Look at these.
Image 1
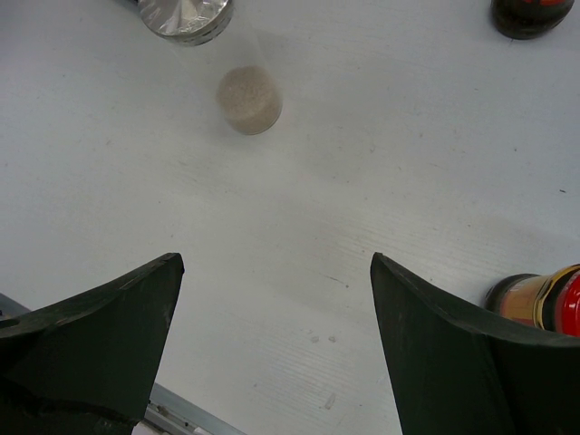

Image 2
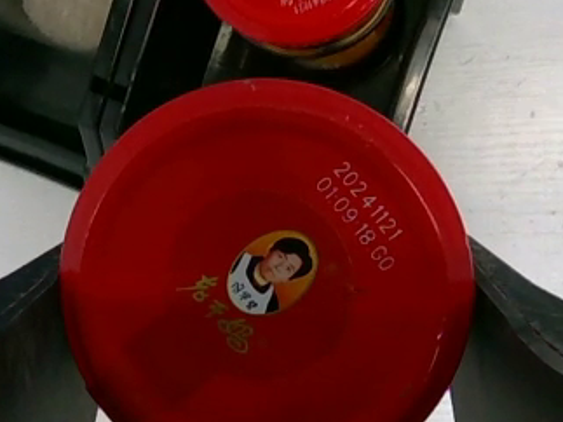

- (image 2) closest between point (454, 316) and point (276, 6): point (454, 316)
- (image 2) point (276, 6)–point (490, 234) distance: 18.0 cm
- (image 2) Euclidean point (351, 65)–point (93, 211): 17.9 cm
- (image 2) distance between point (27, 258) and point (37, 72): 10.2 cm
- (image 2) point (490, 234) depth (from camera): 33.1 cm
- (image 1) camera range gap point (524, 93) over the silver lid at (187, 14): 9.5 cm
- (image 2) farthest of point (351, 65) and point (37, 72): point (37, 72)
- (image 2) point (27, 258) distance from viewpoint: 38.1 cm
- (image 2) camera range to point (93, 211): 11.3 cm
